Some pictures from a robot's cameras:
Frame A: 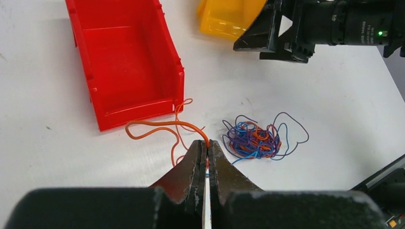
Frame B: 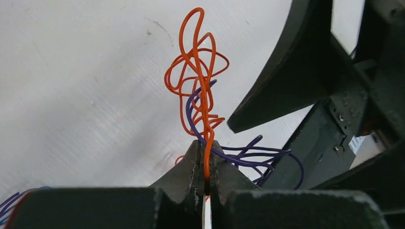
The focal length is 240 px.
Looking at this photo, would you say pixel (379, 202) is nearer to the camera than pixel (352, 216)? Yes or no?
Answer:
No.
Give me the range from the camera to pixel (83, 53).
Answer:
~0.246 meters.
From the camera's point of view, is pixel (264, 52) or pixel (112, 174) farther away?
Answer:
Pixel (264, 52).
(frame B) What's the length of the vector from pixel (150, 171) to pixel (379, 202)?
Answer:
~0.225 meters.
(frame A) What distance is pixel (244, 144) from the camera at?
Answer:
~0.405 meters.
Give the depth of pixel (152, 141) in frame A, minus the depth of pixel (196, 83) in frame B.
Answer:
0.068 meters.
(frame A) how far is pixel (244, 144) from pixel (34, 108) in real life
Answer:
~0.306 meters.
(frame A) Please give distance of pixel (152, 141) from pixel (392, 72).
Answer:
~0.710 meters.
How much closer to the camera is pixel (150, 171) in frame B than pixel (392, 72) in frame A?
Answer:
0.402 meters.
